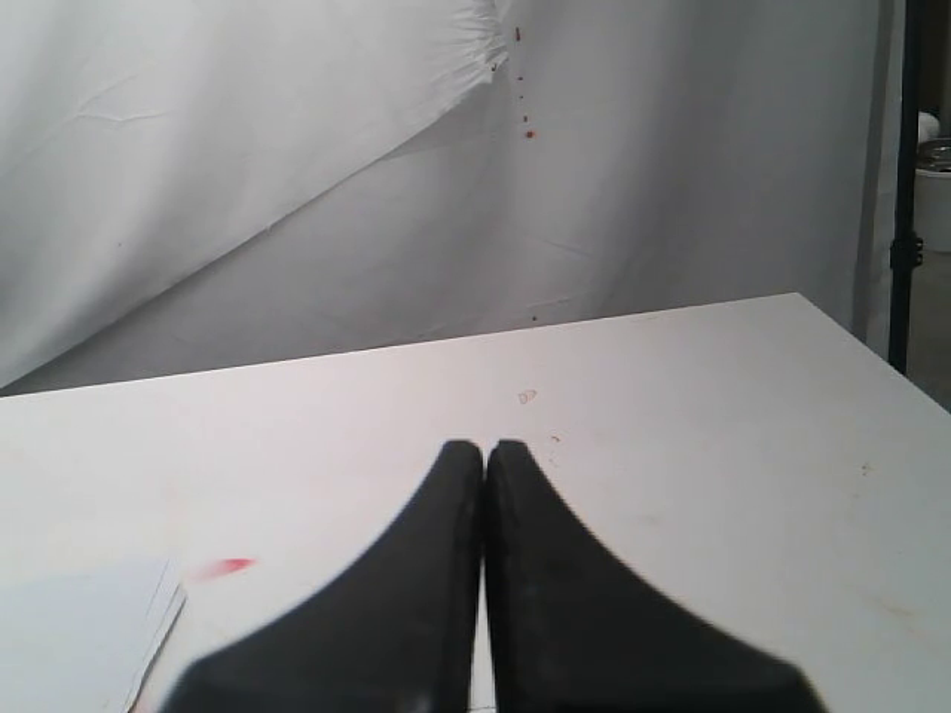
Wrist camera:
In this image, is the paper located at (80,635) less than 20 centimetres from the tips of the fingers?
(a) Yes
(b) No
(b) No
